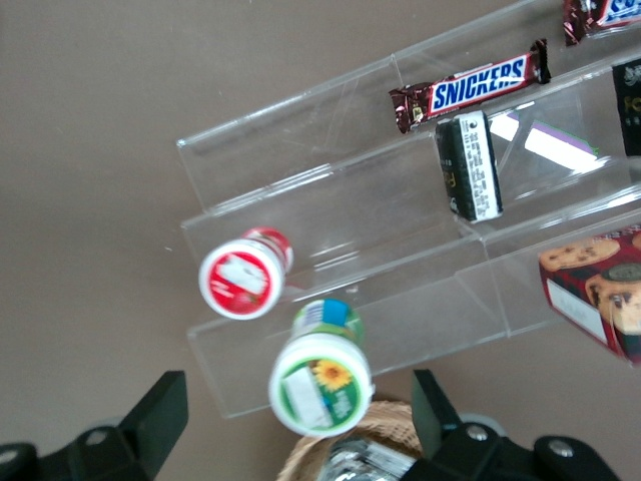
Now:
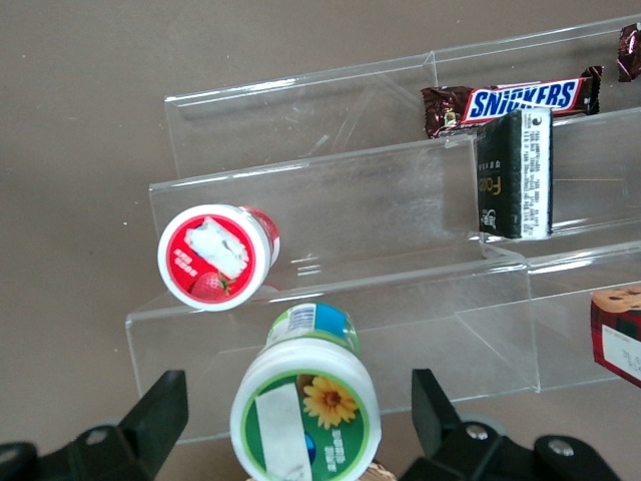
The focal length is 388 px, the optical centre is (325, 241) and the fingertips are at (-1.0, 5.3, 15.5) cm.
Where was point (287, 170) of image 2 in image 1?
[286, 191]
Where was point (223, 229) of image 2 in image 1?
[244, 261]
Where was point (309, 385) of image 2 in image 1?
[316, 366]
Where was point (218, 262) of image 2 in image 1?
[245, 284]
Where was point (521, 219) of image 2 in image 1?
[474, 205]
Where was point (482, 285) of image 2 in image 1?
[450, 262]
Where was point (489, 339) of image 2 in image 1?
[463, 302]
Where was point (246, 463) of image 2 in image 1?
[288, 420]
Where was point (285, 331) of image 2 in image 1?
[301, 326]
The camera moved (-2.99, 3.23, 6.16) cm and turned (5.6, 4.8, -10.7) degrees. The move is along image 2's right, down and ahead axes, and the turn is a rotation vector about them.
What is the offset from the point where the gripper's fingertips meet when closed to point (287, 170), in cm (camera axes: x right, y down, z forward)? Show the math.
Match in image 1: (286, 191)
Lens distortion: small
Corrected for the turn = (286, 191) rotated by (-5.6, -4.8, 10.7) degrees = (260, 219)
Shift in y = 219 - 170 = 49 px
Pixels from centre = 219 - 241 = -22 px
Depth = (focal length · move down - pixels from centre · move ahead) / shift = (388 · 3.23 - (-22) · 6.16) / 49 = (1253.24 - (-135.52)) / 49 = 1388.76 / 49 = 28.3 cm
Right of the camera = (x - centre x) · depth / focal length = (287 - 325) · 28.3 / 388 = -2.8 cm
Down from the camera = (y - centre y) · depth / focal length = (170 - 241) · 28.3 / 388 = -5.2 cm
Offset = (right, down, depth) - fingertips = (-2.8, -5.2, 28.3) - (-1.0, 5.3, 15.5) = (-1.8, -10.5, 12.8) cm
If I closed now, would that point be between the fingertips? no
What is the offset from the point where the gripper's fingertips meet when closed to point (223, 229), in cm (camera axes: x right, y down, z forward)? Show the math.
Match in image 1: (244, 261)
Lens distortion: small
Corrected for the turn = (244, 261) rotated by (-5.6, -4.8, 10.7) degrees = (203, 281)
Shift in y = 281 - 229 = 52 px
Pixels from centre = 281 - 241 = 40 px
Depth = (focal length · move down - pixels from centre · move ahead) / shift = (388 · 3.23 - 40 · 6.16) / 52 = (1253.24 - 246.4) / 52 = 1006.84 / 52 = 19.4 cm
Right of the camera = (x - centre x) · depth / focal length = (223 - 325) · 19.4 / 388 = -5.1 cm
Down from the camera = (y - centre y) · depth / focal length = (229 - 241) · 19.4 / 388 = -0.6 cm
Offset = (right, down, depth) - fingertips = (-5.1, -0.6, 19.4) - (-1.0, 5.3, 15.5) = (-4.1, -5.9, 3.9) cm
If I closed now, would that point be between the fingertips? no
